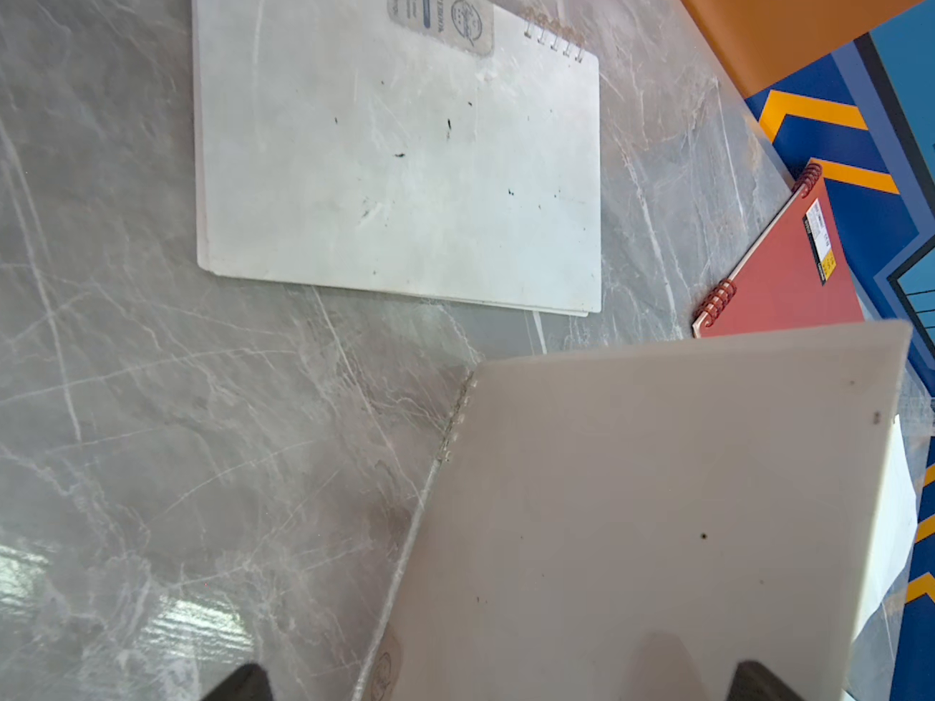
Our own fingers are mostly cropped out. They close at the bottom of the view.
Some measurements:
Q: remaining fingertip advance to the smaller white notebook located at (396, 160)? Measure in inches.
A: Estimated 8 inches.
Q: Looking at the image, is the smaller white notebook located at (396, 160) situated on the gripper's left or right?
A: Left, judging by the image.
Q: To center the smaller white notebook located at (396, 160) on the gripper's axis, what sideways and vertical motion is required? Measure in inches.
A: Move 2 inches left and 3 inches up.
